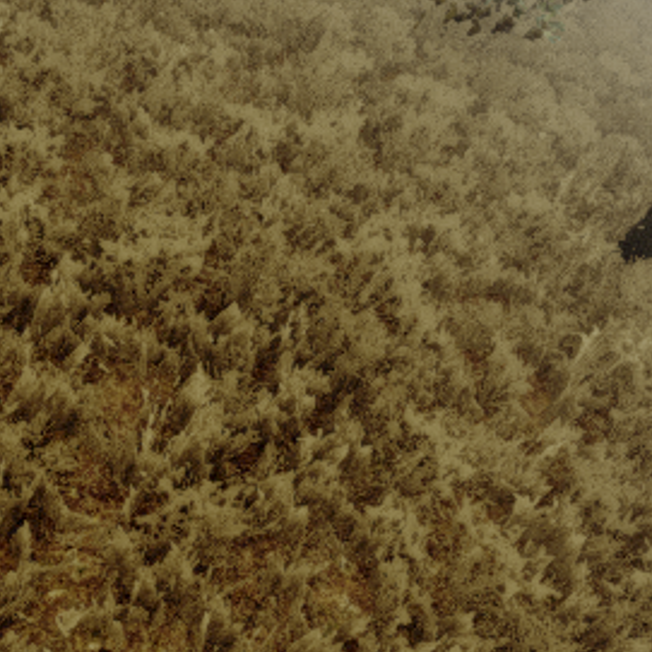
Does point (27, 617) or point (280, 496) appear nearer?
point (27, 617)

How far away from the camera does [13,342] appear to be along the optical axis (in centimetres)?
431

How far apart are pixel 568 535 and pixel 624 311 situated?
1.82 m

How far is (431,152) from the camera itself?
6.88 m

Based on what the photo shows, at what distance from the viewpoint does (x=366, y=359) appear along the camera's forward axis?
5017 mm

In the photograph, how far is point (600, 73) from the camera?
10104 millimetres

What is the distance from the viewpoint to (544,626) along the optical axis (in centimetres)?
429

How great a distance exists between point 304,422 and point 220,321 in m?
0.81

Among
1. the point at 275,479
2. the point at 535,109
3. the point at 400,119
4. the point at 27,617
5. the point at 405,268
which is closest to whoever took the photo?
the point at 27,617

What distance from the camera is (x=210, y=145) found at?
18.9 feet

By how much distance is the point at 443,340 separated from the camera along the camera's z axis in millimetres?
5302

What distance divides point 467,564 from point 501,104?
19.4ft

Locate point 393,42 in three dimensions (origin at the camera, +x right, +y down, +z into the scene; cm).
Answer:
(75, -313, 803)

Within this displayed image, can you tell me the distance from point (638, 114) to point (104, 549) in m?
8.21

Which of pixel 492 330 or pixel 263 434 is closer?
pixel 263 434

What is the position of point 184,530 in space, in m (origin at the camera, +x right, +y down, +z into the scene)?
(-0.66, 0.93, 3.89)

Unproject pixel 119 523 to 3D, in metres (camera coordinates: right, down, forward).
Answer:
(-1.03, 0.94, 4.12)

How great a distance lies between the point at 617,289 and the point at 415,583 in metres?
3.66

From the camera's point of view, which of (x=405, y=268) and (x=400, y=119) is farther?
(x=400, y=119)

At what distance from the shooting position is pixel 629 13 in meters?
12.8

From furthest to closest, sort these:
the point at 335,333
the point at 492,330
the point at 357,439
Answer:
the point at 492,330, the point at 335,333, the point at 357,439

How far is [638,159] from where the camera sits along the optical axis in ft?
29.2

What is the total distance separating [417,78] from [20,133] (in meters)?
4.45
